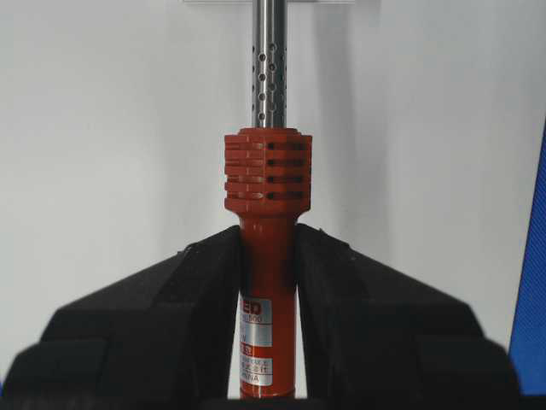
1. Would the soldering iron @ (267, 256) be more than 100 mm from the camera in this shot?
yes
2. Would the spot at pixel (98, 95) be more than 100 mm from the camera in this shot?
yes
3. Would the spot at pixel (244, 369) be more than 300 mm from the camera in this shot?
no
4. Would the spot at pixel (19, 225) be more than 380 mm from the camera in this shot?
no
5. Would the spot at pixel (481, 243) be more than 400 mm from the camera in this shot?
no
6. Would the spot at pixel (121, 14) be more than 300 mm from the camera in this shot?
no
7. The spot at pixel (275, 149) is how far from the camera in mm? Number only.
145
